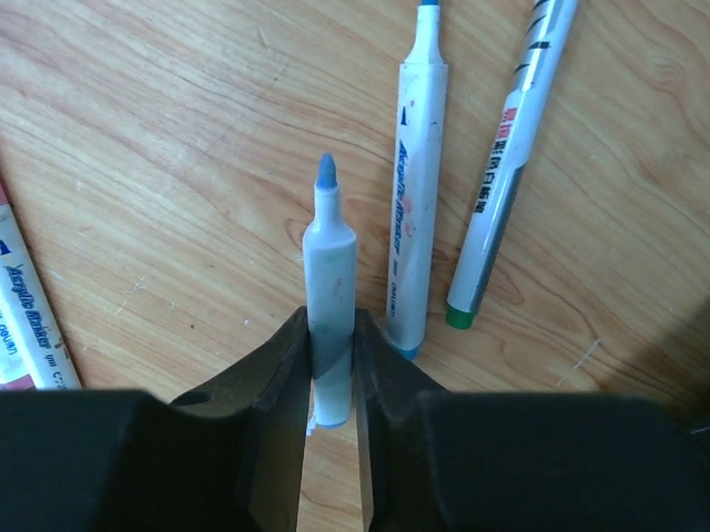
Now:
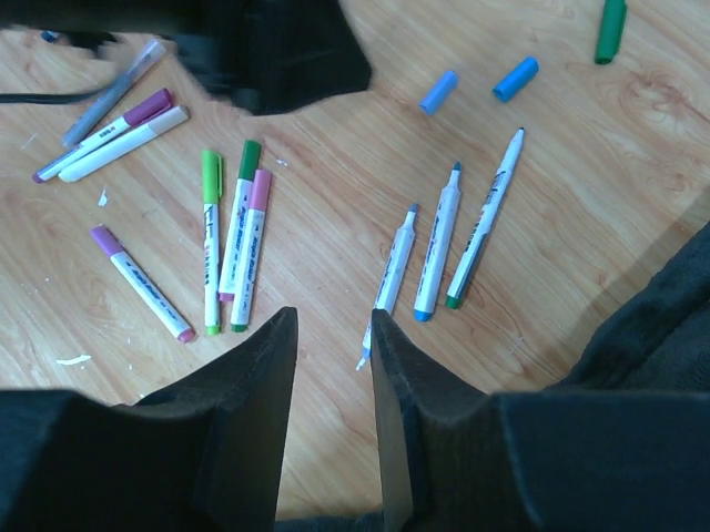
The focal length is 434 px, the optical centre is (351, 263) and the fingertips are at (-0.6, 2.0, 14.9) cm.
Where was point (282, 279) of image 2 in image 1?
[115, 325]
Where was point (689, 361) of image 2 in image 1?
out of view
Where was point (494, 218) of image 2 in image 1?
[539, 124]
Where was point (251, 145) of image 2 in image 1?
out of view
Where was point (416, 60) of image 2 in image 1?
out of view
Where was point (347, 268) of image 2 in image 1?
[233, 282]
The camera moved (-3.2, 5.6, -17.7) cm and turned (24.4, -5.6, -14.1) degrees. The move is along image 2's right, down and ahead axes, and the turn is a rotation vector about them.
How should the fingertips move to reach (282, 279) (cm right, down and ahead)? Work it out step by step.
Match in image 1: (115, 325)
Lens distortion: small
Without the rotation = (115, 325) rotated by (-24.4, 5.6, 14.1) degrees = (108, 463)
Disparity in y = 463 - 279 = 184 px
Pixels from centre = 463 - 263 = 200 px
Depth = (focal length * move down - pixels from centre * move ahead) / disparity = (434 * 5.6 - 200 * (-17.7)) / 184 = (2430.4 - (-3540)) / 184 = 5970.4 / 184 = 32.4 cm
Right of the camera = (x - centre x) * depth / focal length = (282 - 351) * 32.4 / 434 = -5.2 cm
Down from the camera = (y - centre y) * depth / focal length = (279 - 263) * 32.4 / 434 = 1.2 cm
From the fingertips = (right, down, depth) - fingertips = (-5.2, 1.2, 32.4) - (-0.6, 2.0, 14.9) = (-4.6, -0.8, 17.5) cm
Between the fingers? no
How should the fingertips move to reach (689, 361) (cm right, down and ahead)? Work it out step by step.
Match in image 1: out of view, so can't triangulate
Depth by eye ≈ 18.1 cm
Right of the camera ≈ 14.3 cm
Down from the camera ≈ 4.2 cm
From the fingertips = (right, down, depth) - fingertips = (14.3, 4.2, 18.1) - (-0.6, 2.0, 14.9) = (14.9, 2.2, 3.2) cm
Between the fingers? no
